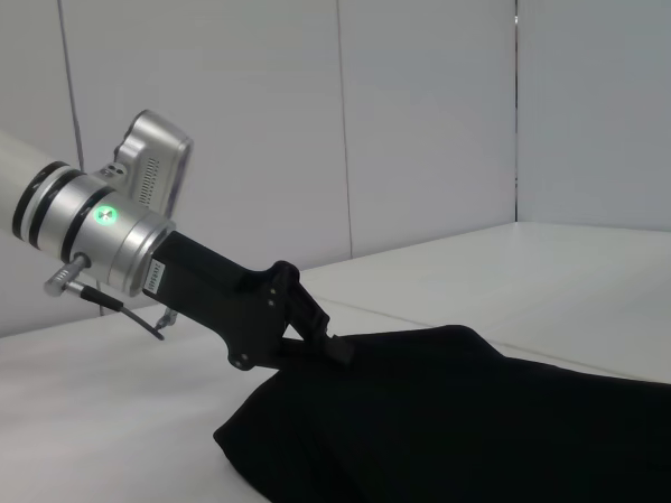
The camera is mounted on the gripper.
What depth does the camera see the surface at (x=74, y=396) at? 55.9 cm
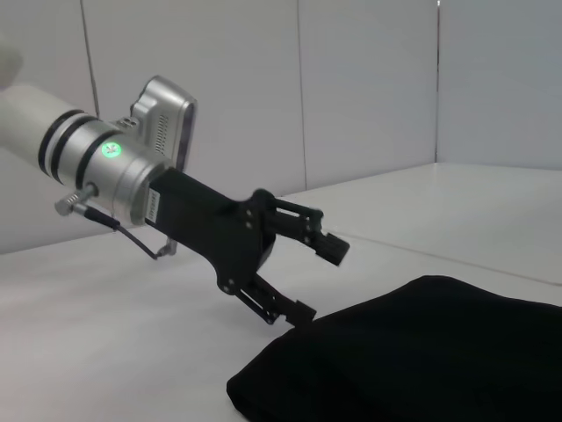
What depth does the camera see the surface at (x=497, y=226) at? 71.2 cm
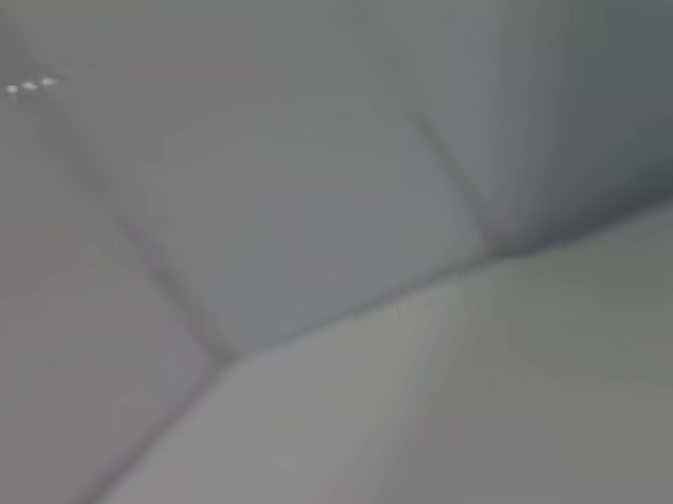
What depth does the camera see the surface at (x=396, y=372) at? 86.0 cm
